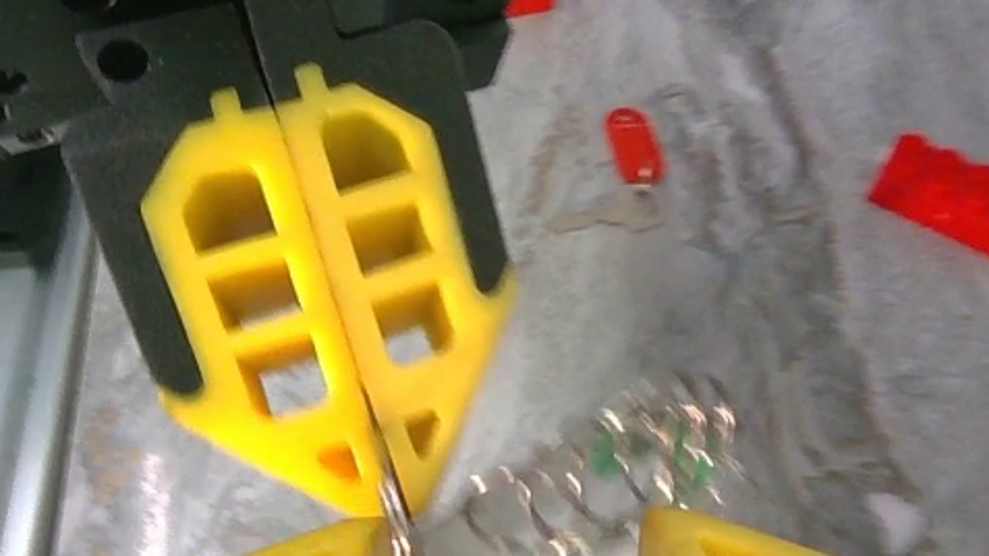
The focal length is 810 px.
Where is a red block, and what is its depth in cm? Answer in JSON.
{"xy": [952, 193], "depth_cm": 34.9}
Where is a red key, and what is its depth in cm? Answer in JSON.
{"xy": [631, 146], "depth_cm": 38.4}
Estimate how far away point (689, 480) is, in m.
0.294
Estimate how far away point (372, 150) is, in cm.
11.6
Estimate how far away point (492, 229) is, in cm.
11.8
